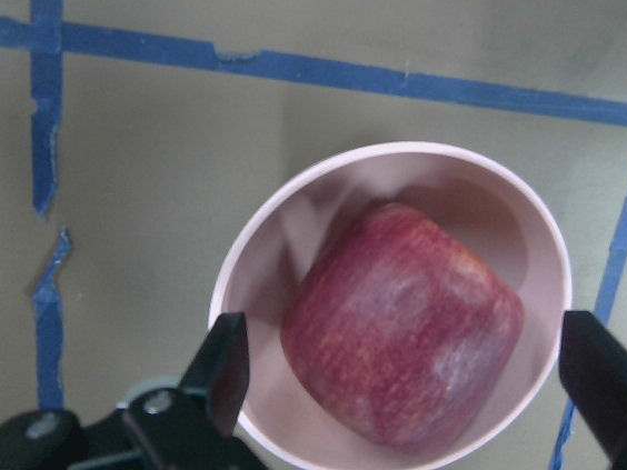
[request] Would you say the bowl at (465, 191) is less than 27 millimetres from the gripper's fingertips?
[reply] nope
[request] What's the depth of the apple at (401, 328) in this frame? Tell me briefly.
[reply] About 161 millimetres from the camera.
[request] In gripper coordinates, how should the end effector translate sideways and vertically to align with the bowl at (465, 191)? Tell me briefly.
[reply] Shift 24 millimetres to the right and 35 millimetres up.
